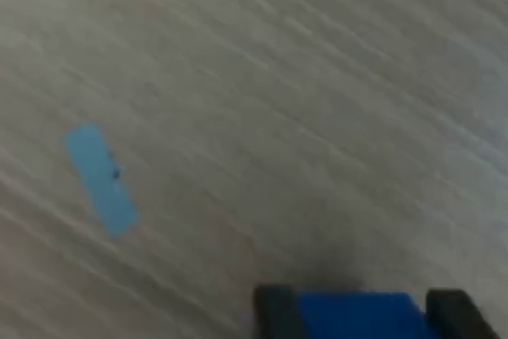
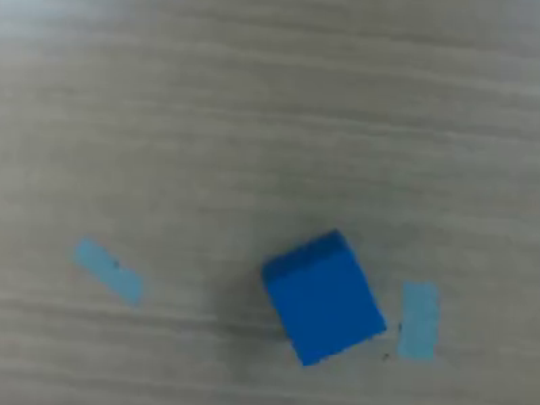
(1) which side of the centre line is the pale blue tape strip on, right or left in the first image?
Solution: Left.
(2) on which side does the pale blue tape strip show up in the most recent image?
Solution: Left.
